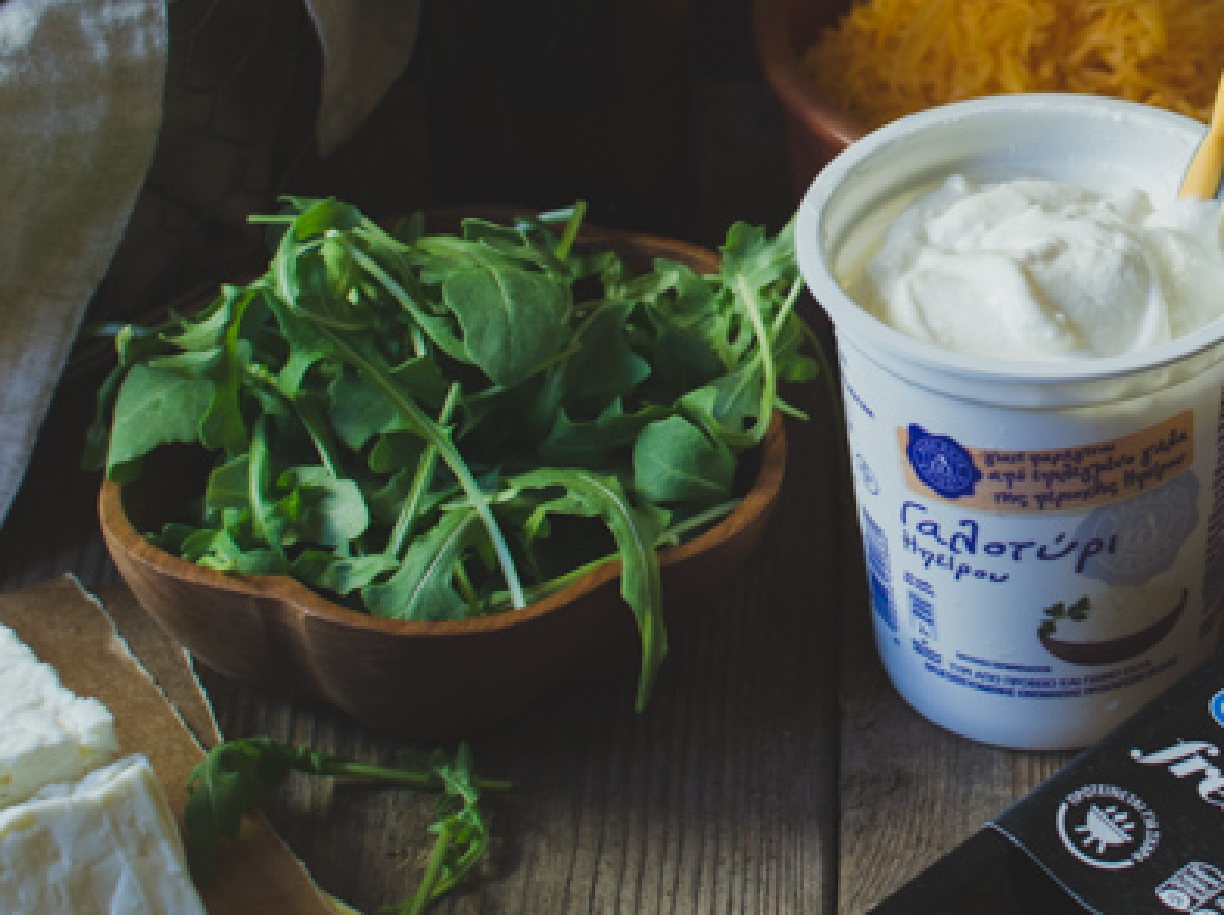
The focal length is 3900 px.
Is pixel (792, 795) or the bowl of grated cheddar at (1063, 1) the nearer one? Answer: Pixel (792, 795) is nearer.
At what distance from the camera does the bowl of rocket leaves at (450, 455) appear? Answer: Around 31.1 in.
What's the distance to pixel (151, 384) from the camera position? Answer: Roughly 31.5 in from the viewpoint.
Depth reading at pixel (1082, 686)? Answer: Somewhere near 31.6 in.
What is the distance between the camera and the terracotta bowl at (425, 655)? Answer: Estimated at 30.3 in.
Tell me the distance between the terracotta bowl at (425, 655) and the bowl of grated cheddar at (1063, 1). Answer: About 9.7 in apart.
